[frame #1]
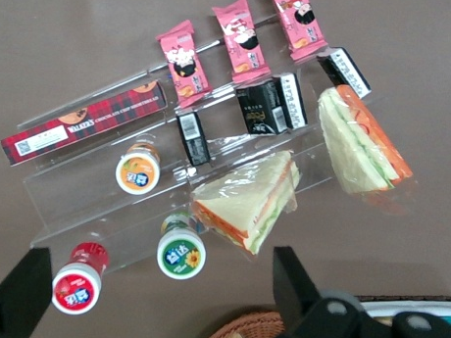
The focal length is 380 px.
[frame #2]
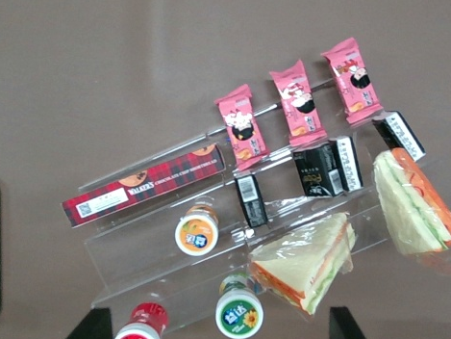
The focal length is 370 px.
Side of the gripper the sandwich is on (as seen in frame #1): right
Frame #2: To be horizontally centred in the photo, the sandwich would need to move left.
